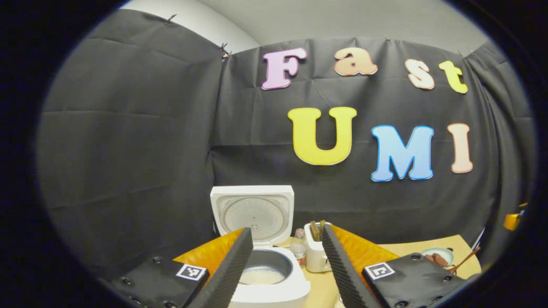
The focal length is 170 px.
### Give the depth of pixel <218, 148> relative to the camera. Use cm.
108.2 centimetres

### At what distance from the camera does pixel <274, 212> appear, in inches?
20.2 inches

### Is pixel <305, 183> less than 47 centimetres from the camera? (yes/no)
no

